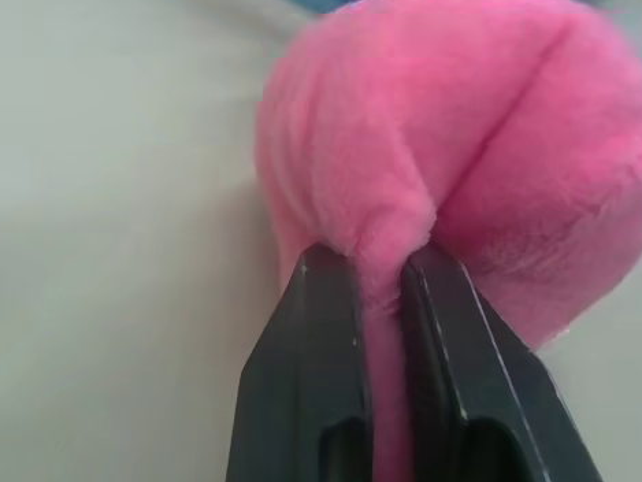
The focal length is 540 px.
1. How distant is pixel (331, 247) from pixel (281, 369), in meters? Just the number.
0.023
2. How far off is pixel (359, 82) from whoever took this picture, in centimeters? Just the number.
8.2
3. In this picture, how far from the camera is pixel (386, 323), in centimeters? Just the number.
7.5
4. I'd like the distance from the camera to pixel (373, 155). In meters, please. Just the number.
0.079
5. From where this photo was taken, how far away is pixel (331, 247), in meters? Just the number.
0.081
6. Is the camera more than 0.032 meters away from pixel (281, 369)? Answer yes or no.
Yes
